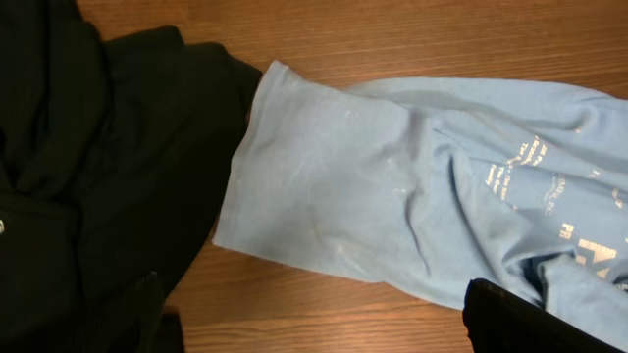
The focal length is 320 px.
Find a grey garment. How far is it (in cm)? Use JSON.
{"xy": [419, 184], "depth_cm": 31.9}
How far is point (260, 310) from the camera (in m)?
0.318
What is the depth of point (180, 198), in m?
0.296
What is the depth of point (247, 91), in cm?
30.2
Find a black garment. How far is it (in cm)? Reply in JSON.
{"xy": [125, 108], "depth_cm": 29.0}
